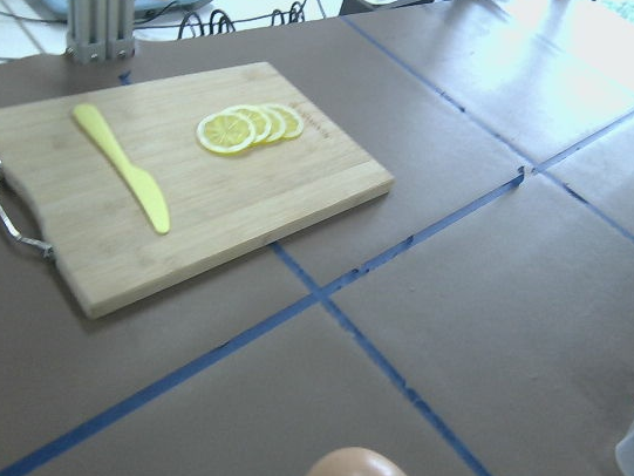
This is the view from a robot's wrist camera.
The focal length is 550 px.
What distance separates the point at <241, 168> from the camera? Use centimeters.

About 49.6 centimeters.

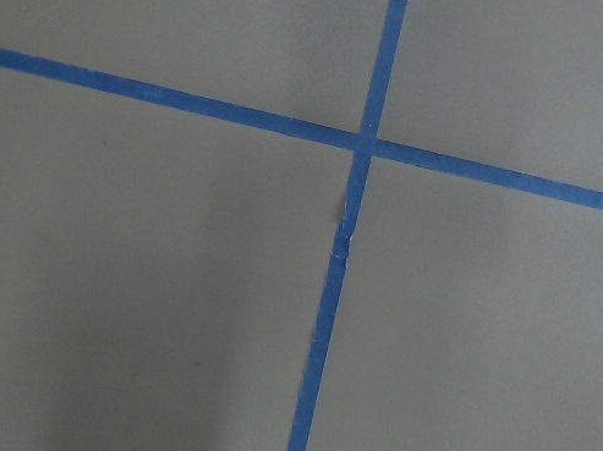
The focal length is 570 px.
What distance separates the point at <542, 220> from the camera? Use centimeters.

About 31.7 centimeters.

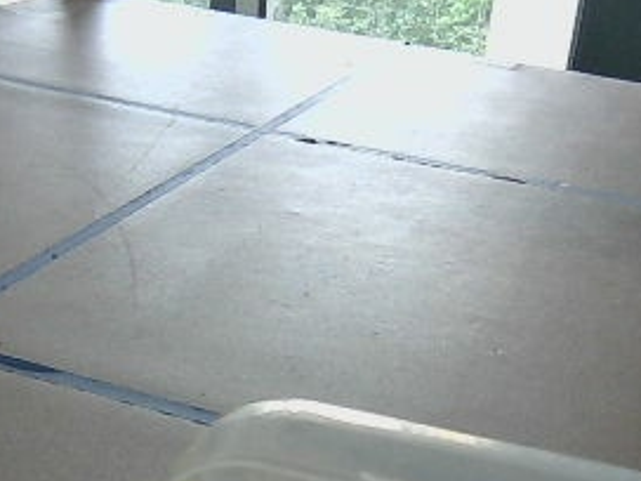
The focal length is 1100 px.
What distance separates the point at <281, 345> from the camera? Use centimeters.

About 52.5 centimeters.

